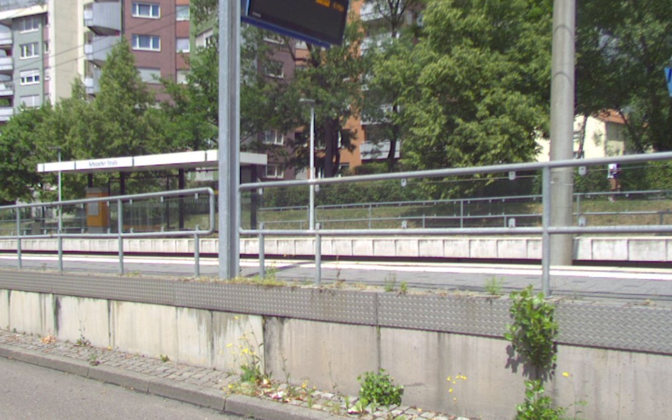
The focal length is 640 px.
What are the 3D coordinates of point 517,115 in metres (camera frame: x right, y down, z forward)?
(6.18, -3.15, 22.92)

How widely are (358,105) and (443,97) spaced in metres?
8.57

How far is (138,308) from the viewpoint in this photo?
668cm

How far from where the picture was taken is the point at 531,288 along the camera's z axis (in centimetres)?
480

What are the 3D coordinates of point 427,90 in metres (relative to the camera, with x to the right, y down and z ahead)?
(3.29, -4.22, 23.93)

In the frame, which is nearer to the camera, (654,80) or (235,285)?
(235,285)

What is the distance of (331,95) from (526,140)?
587 inches

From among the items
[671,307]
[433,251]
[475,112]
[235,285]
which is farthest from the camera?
[475,112]

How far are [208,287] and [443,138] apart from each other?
18307 millimetres

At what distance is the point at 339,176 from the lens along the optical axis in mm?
5277

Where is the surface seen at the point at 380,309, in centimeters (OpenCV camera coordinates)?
(33, 74, 494)

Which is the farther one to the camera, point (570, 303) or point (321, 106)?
point (321, 106)

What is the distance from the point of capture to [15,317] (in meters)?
8.20

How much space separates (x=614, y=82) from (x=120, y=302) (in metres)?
26.7

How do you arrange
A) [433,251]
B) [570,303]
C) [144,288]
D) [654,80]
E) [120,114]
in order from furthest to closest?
[120,114]
[654,80]
[433,251]
[144,288]
[570,303]

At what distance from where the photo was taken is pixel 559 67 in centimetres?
960

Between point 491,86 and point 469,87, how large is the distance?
2.68ft

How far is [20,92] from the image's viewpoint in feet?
221

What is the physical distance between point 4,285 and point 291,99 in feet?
87.3

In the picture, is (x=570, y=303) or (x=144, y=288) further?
(x=144, y=288)

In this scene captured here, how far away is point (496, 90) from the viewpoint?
2369 centimetres

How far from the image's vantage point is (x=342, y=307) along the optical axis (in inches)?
201

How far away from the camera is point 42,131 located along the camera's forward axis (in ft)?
143
